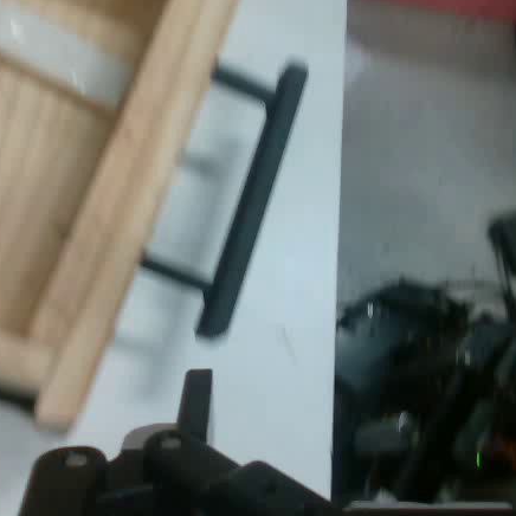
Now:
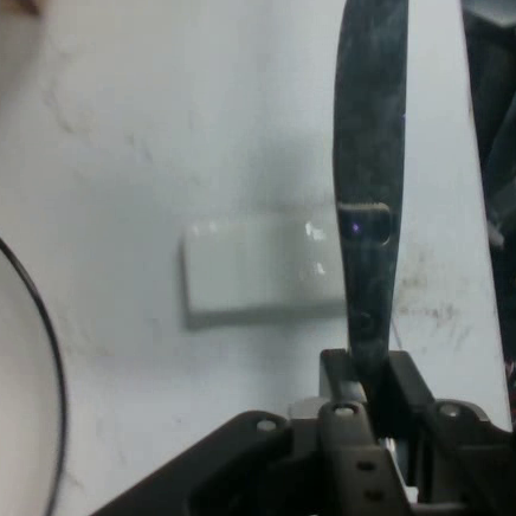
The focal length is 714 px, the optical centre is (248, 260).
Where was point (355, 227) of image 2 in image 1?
out of view
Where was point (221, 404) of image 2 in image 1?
out of view
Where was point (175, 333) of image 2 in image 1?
out of view
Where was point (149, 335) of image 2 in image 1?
out of view
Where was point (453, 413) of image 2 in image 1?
on the gripper
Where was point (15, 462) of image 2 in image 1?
out of view
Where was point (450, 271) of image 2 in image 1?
out of view
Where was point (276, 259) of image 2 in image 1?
out of view
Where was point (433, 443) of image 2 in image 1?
on the gripper
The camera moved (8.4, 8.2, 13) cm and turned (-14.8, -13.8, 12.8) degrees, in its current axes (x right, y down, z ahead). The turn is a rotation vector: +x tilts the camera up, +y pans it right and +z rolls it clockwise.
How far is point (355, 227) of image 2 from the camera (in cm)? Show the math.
Same point in image 1: out of view, so can't triangulate
Estimated depth ≈ 17.5 cm
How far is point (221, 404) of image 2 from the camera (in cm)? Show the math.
Same point in image 1: out of view, so can't triangulate
Estimated depth ≈ 25.0 cm
